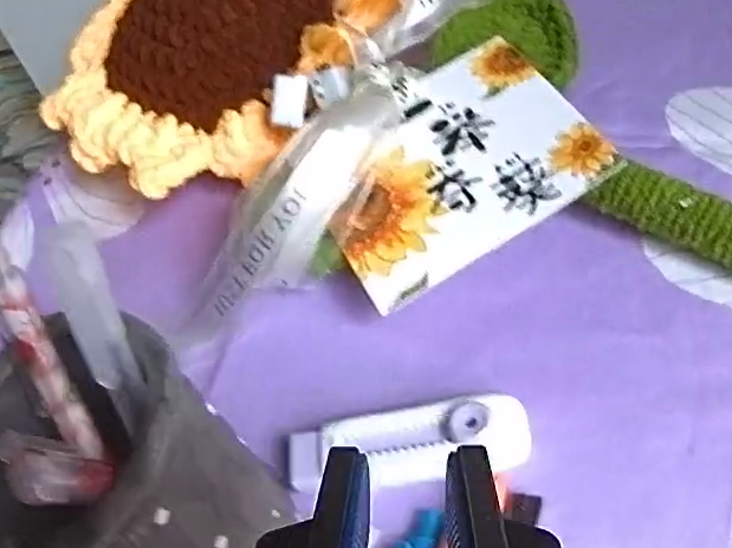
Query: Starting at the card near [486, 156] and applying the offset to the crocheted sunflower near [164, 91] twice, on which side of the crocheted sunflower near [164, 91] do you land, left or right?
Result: Left.
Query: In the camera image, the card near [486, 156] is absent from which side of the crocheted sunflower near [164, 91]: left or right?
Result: Left.
